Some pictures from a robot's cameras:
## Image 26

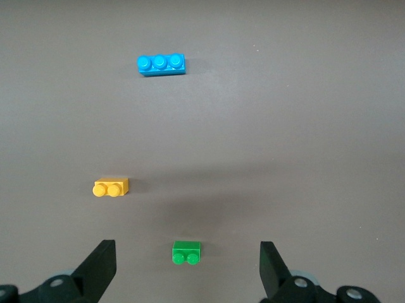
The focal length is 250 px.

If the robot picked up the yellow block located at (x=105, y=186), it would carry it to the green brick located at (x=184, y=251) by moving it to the right in the frame.
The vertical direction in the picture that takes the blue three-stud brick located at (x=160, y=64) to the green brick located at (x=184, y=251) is down.
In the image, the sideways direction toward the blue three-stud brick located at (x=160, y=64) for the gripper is left.
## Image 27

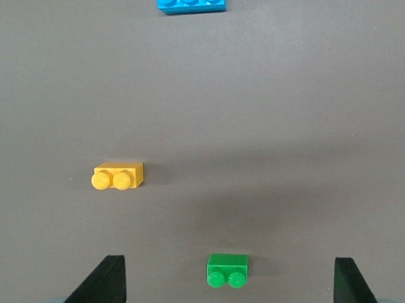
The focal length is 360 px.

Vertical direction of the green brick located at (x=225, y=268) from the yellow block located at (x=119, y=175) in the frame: down
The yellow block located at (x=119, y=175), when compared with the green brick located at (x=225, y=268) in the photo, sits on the left.
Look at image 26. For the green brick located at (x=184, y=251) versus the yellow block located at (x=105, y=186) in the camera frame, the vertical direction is down.
